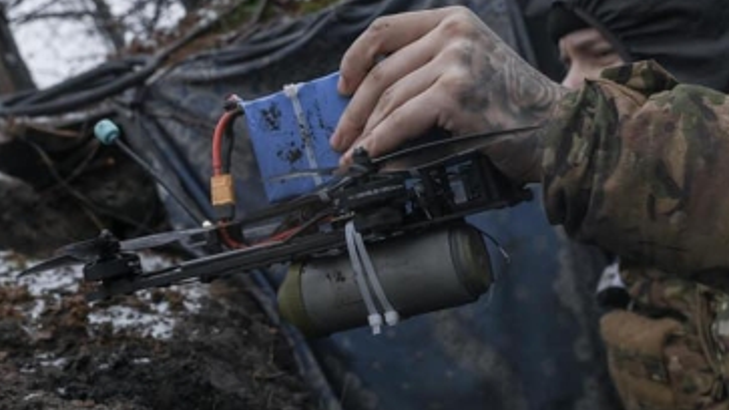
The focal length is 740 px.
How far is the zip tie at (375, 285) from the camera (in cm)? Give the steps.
Edge pixels: (348, 222), (380, 333)
Physical size ≈ 18.0 cm
Apparent size = sqrt((380 - 348)^2 + (333 - 222)^2) = 116 px
Distance from the camera = focal length * physical size / apparent size = 740 * 18.0 / 116 = 114.8 cm
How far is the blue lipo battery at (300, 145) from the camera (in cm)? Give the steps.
Edge pixels: (284, 86), (313, 191)
Physical size ≈ 19.0 cm
Apparent size = sqrt((313 - 284)^2 + (191 - 86)^2) = 109 px
Distance from the camera = focal length * physical size / apparent size = 740 * 19.0 / 109 = 129.0 cm
